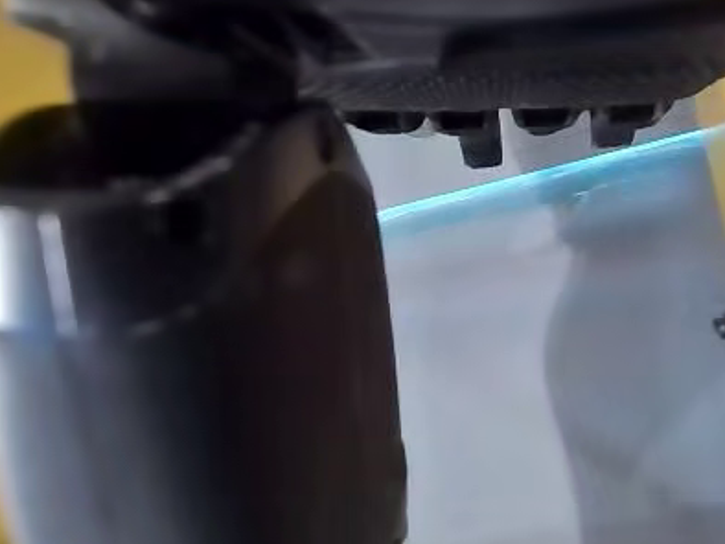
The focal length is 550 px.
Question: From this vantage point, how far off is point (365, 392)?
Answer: 7.2 centimetres or so.

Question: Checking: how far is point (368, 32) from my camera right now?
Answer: About 6.1 centimetres.

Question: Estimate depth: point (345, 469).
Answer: 6.8 centimetres, roughly.

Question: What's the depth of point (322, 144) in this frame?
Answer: 6.6 centimetres or so.

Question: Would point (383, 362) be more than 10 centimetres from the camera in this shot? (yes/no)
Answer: no

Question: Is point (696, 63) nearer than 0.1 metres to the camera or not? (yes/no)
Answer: yes

